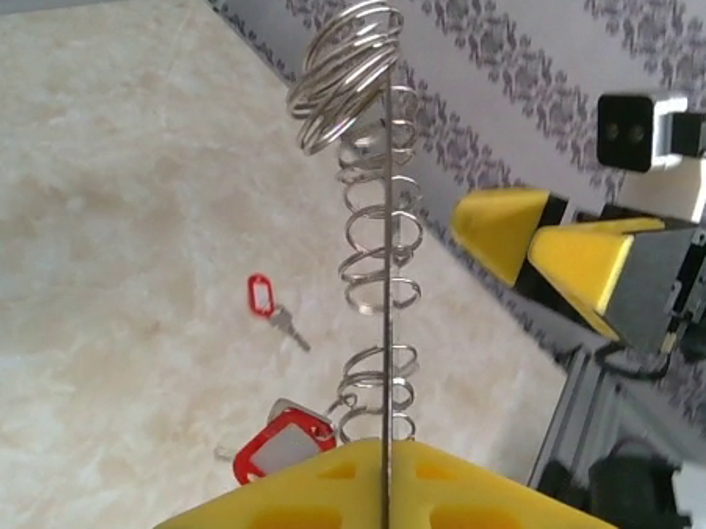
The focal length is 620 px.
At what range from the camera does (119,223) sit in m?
0.545

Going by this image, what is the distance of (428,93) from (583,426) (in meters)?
0.464

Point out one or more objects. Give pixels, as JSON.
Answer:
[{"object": "red-headed key", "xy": [279, 437]}]

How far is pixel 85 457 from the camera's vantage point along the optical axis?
0.425 meters

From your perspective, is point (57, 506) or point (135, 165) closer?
point (57, 506)

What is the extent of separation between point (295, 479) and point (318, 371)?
1.646ft

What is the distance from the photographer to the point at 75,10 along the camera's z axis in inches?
26.30

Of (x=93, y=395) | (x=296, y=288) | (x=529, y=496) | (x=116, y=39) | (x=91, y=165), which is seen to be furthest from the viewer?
(x=116, y=39)

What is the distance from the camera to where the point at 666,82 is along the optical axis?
2.137 feet

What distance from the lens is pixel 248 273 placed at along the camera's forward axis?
23.39 inches

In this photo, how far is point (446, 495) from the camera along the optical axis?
0.074m

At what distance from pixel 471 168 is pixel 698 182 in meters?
0.520

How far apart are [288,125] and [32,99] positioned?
0.290 m

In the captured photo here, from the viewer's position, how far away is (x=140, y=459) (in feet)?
1.456

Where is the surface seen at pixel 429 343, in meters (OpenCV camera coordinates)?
(0.085, 0.087, 0.679)

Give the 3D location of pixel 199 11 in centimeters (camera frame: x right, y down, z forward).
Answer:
(-19.8, -32.7, 79.3)

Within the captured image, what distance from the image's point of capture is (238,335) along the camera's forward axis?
0.548 m

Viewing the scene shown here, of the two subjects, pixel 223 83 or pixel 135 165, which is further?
pixel 223 83
